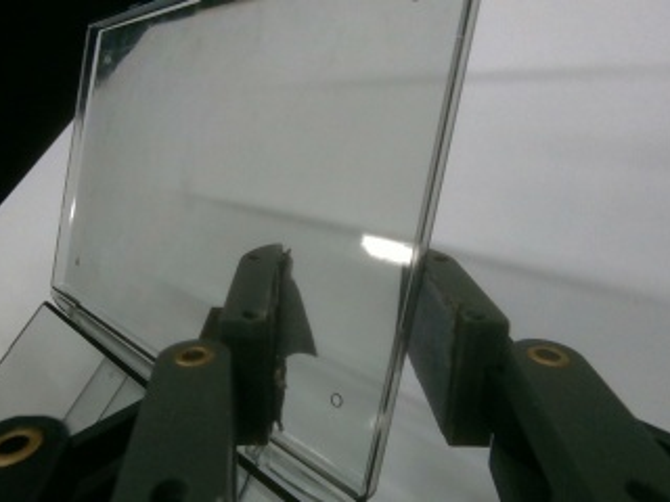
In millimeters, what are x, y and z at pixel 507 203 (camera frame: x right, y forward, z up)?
(64, 175, 18)

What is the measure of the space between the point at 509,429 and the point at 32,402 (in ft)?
0.733

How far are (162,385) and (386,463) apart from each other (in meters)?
0.104

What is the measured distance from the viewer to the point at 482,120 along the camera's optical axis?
8.01 inches

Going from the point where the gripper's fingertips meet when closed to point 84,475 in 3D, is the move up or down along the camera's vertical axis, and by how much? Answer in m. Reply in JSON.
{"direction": "down", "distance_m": 0.023}

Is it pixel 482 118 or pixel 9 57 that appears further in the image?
pixel 9 57

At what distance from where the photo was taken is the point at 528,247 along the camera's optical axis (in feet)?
0.531

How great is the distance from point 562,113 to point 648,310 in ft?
0.286

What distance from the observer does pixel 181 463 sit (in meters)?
0.048

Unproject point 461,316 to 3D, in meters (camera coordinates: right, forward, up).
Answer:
(0.020, 0.073, -0.010)

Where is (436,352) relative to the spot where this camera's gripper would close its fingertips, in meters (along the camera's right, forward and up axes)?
(0.017, -0.032, -0.011)

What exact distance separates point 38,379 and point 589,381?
0.754 ft

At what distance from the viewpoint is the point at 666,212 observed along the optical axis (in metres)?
0.148

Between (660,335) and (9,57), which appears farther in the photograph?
(9,57)

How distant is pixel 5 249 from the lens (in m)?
0.374

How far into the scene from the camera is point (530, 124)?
0.190m

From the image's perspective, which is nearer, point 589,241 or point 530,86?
point 589,241

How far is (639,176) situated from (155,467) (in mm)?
171

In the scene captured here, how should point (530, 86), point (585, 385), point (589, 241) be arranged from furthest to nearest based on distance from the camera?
1. point (530, 86)
2. point (589, 241)
3. point (585, 385)

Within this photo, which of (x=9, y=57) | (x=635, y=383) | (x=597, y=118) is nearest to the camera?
(x=635, y=383)

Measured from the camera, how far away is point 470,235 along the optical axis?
0.175m

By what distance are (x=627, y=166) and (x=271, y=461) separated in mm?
150

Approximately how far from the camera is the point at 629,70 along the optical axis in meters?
0.184

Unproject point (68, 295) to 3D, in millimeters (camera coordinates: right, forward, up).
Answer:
(-121, 198, -20)

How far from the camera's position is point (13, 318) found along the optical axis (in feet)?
0.995

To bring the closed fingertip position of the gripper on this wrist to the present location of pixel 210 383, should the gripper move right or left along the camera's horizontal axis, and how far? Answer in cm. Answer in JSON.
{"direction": "left", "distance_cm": 1.7}

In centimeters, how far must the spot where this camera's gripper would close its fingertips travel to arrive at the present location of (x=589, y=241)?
9.2
